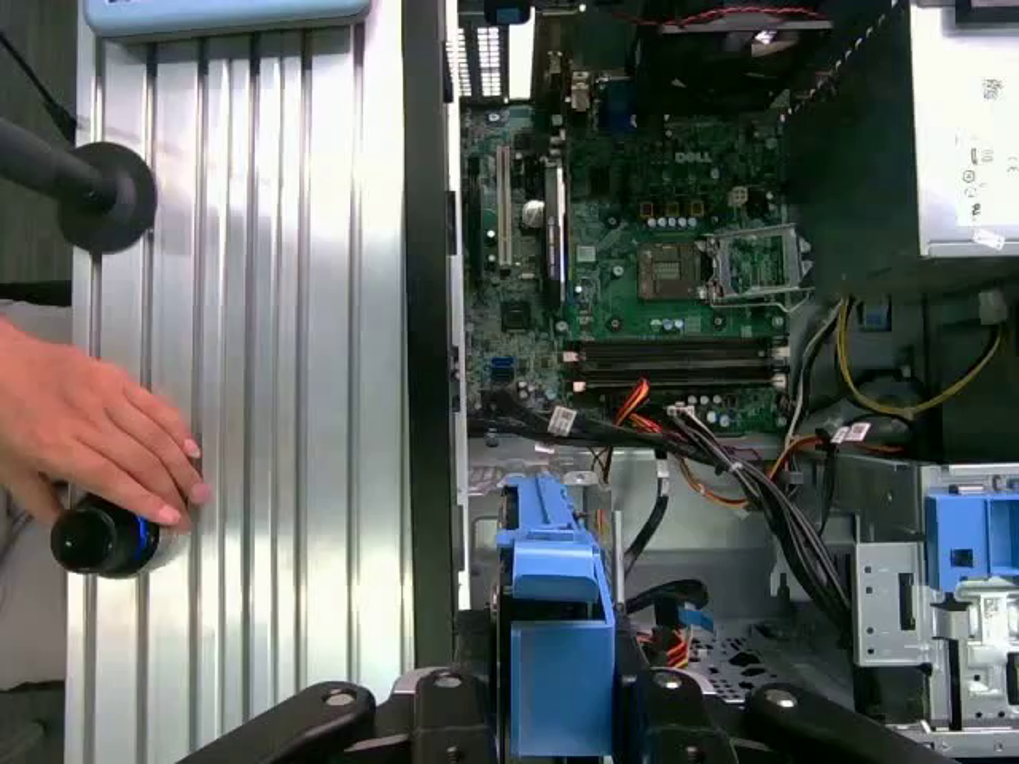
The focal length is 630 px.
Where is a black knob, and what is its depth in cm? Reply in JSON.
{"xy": [99, 537], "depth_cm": 42.1}
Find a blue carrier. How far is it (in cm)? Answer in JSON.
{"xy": [559, 615], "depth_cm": 13.0}
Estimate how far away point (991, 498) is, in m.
0.298
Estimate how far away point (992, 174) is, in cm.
32.2
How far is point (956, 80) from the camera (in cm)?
32.3
